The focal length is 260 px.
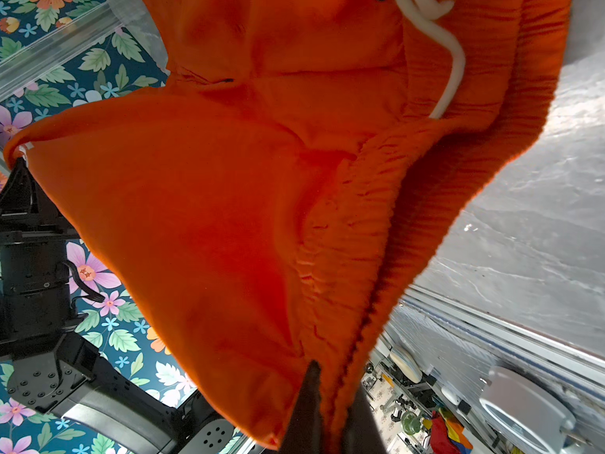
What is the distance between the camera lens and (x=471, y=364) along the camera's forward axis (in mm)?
418

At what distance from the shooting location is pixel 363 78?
147mm

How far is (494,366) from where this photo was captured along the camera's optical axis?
0.32 metres

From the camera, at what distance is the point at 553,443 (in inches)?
10.02

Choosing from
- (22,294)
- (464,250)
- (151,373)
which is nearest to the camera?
(464,250)

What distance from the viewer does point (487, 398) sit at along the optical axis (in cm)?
29.8

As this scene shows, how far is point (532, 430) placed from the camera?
10.13 inches

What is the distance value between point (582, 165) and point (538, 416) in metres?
0.29

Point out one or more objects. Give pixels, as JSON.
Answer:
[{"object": "white drawstring", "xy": [458, 62]}]

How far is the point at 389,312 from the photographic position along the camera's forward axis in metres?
0.08

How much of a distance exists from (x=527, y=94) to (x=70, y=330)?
21.01 inches

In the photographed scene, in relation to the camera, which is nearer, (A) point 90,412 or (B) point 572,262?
(B) point 572,262

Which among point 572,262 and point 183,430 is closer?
point 572,262

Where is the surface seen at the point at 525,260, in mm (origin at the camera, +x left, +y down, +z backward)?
(-161, 23, -175)

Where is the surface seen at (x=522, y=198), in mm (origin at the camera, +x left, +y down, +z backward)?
(-131, -16, -144)

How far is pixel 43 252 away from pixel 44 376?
140 millimetres

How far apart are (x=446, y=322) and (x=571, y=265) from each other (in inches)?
9.76

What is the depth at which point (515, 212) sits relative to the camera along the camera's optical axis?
0.15 meters
